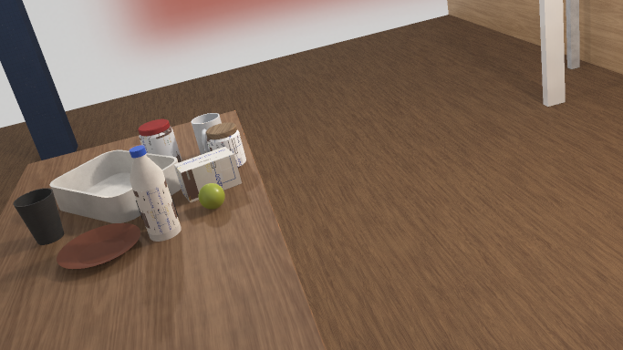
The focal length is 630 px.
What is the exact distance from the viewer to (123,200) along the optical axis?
1360mm

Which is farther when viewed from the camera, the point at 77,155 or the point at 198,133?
the point at 77,155

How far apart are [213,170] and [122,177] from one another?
34.5 cm

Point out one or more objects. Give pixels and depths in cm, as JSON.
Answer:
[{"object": "plate", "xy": [98, 246], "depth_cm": 128.7}, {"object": "jar", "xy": [226, 139], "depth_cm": 148.8}, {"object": "cup", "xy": [40, 215], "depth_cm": 131.8}]

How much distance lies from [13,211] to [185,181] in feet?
1.66

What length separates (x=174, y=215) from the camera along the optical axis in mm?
1269

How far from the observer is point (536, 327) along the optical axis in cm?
203.5

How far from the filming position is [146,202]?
1228 mm

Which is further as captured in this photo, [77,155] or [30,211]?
[77,155]

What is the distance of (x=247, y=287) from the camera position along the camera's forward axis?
105.3 cm

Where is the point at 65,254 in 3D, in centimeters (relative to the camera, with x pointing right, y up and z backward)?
(-49.5, -16.0, -126.1)

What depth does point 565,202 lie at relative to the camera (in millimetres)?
2681

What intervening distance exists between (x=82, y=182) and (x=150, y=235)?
0.41 metres

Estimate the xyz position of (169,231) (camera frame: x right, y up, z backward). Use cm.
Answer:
(-28.5, -11.4, -126.1)

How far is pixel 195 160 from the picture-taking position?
141.8 centimetres

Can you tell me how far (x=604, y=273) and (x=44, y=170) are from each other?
1.86 metres

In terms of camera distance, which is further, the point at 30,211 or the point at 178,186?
the point at 178,186

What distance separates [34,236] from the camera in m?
1.35
